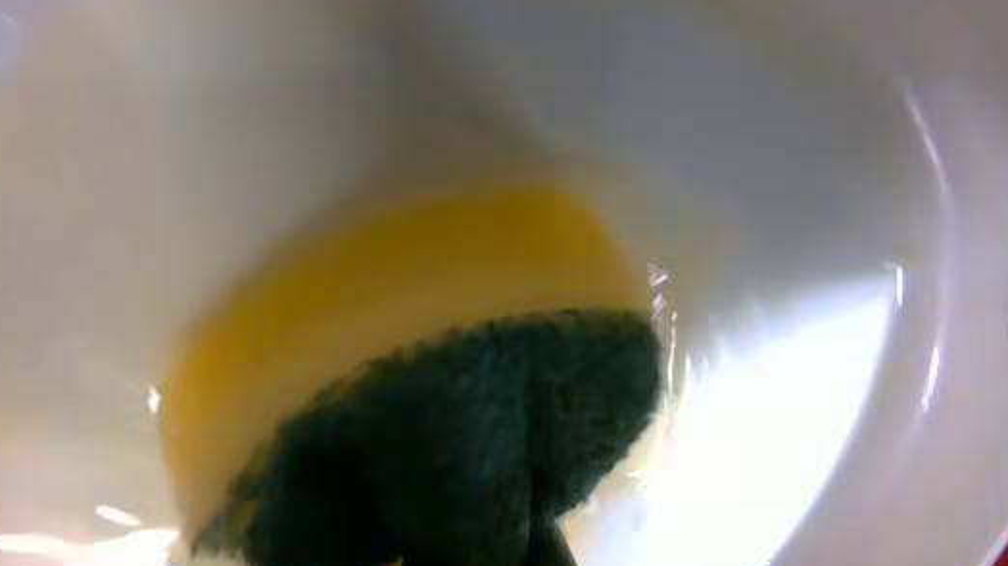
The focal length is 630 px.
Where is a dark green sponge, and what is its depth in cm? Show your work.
Position in the image: (465, 438)
Endpoints: (350, 375), (534, 523)
Apparent size = √((534 - 350)² + (523 - 375)²) = 236 px
Physical size ≈ 3.1 cm
Depth = focal length · physical size / apparent size = 630 · 3.1 / 236 = 8.3 cm
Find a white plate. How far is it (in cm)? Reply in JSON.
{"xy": [841, 98], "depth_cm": 8.8}
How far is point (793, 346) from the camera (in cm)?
10.5
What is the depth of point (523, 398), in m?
0.086
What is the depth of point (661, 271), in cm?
9.4
